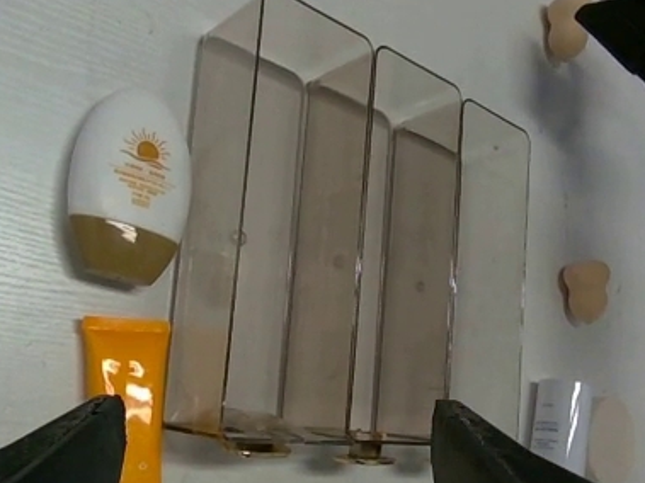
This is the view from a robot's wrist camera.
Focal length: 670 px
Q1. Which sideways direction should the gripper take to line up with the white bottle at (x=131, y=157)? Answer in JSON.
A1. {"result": "left"}

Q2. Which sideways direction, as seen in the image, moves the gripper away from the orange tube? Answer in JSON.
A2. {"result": "right"}

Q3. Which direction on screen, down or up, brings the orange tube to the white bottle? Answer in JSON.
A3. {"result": "up"}

